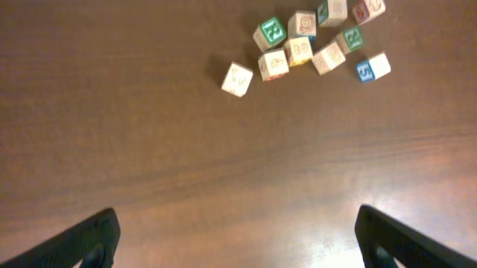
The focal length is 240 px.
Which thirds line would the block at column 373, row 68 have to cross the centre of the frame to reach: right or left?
left

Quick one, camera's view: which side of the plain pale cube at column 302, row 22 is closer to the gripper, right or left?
left

